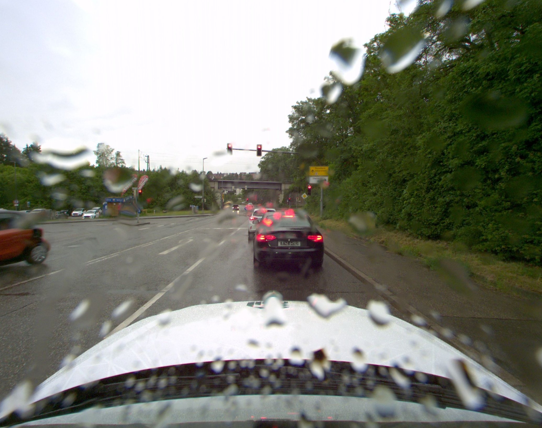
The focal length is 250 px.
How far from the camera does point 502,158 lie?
18.0ft

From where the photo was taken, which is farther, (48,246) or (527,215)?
(48,246)

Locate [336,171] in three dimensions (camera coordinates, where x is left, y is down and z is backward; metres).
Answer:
(-6.27, -4.04, -24.40)

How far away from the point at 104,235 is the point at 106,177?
56.2 meters

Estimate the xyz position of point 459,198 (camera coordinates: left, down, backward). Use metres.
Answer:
(-5.01, -0.41, -6.89)

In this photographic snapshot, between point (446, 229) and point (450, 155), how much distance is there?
213 cm

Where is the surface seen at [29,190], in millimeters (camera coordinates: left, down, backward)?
(57152, -5532, -58098)

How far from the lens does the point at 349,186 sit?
1690 centimetres

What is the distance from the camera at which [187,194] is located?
62.1m

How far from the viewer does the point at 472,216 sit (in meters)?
6.43

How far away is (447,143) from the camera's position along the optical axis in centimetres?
751

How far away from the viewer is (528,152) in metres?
5.29

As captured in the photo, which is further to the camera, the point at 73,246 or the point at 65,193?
the point at 65,193

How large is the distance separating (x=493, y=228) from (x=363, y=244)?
4.32 meters

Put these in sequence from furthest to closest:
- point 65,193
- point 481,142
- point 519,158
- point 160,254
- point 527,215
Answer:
point 65,193 > point 160,254 > point 481,142 > point 519,158 > point 527,215

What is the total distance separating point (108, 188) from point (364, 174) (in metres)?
60.9

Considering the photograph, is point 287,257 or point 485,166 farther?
point 485,166

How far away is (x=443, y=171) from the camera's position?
26.6 feet

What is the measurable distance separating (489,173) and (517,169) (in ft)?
1.93

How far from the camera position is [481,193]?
617 centimetres

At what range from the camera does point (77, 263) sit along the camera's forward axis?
6.95 m

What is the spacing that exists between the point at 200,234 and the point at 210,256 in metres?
6.66

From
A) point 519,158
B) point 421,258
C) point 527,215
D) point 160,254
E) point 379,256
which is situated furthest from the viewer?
point 160,254
